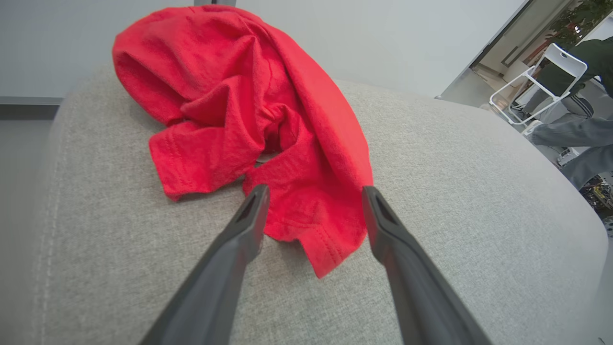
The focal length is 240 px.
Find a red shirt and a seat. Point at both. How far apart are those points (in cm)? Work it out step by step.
Red shirt: at (230, 96), depth ≈ 15.6 cm
Seat: at (455, 167), depth ≈ 35.6 cm
Offset across the image ≈ 28.2 cm
Depth offset = 35.6 − 15.6 = 20.0 cm
Straight-line distance = √(offset across the image² + depth offset²) = √(28.2² + 20.0²) = 34.6 cm
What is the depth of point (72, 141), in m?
0.189
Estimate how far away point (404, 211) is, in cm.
24.7
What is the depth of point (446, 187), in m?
0.309
